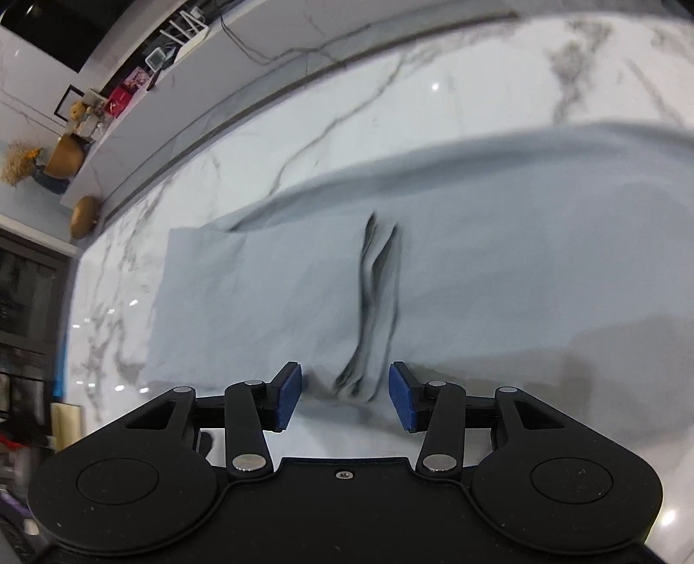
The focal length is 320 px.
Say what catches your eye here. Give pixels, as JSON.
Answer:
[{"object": "beige-paged book", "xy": [65, 421]}]

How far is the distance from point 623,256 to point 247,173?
0.320 metres

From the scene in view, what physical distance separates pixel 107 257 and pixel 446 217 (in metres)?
0.532

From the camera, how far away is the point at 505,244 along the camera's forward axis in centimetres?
17.2

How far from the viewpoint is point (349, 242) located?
0.197m

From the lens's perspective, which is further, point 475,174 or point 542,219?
point 475,174

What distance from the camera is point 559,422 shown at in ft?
0.211

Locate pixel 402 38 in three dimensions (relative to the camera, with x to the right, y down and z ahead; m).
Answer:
(0.192, -0.872, 0.857)

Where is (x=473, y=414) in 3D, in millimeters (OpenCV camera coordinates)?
(38, 37, 88)

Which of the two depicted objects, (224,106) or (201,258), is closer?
(201,258)

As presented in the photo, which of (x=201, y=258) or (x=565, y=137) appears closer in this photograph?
(x=565, y=137)

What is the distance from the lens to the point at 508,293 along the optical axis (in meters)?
0.165

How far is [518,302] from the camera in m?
0.161

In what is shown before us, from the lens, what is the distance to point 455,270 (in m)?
0.182

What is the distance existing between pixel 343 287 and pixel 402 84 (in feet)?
0.637

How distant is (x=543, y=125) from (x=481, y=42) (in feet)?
0.400

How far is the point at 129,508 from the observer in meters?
0.035

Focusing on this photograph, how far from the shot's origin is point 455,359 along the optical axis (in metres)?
0.170
